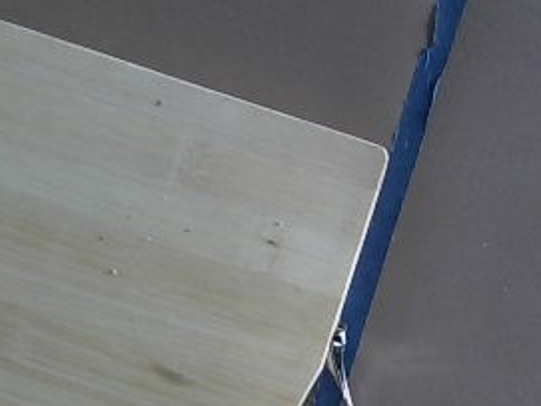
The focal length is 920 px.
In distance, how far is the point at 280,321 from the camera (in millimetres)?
327

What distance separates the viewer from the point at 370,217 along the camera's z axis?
32.7 cm

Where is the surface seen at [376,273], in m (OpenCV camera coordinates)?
(0.038, 0.025, 0.335)

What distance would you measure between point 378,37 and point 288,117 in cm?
4.4

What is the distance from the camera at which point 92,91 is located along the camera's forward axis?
34.0cm

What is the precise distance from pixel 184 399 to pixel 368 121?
12.0cm

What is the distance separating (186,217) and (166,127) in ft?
0.11

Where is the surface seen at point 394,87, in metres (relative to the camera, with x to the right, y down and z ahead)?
(0.045, -0.042, 0.338)

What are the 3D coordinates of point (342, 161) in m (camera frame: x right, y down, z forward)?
(0.025, -0.015, 0.329)

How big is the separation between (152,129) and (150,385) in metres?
0.09

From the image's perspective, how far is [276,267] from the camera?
12.94 inches

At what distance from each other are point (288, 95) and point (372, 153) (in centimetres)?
3.8

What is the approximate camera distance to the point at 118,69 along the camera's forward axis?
13.40 inches

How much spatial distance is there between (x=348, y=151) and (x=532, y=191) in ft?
0.23

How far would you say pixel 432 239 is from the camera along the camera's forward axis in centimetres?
33.4

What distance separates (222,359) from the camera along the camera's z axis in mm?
329

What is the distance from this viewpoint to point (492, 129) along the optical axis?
33.3 centimetres

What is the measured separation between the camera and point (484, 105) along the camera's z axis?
33.4cm
